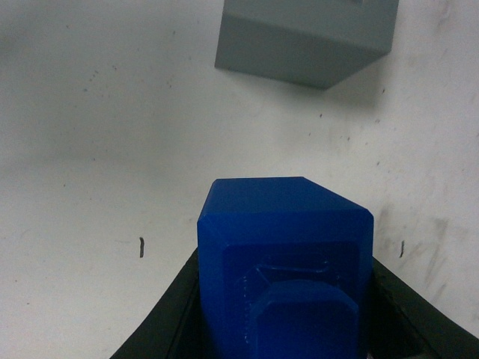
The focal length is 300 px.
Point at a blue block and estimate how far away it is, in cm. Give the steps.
Position in the image: (285, 244)
Opposite edges: (199, 268), (371, 268)
Apparent size = 371 − 199 = 172 px
Real size ≈ 4.4 cm
Depth = focal length × real size ÷ apparent size = 300 × 4.4 ÷ 172 = 7.7 cm
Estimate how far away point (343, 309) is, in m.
0.06
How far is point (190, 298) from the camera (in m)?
0.07
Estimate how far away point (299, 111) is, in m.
0.23
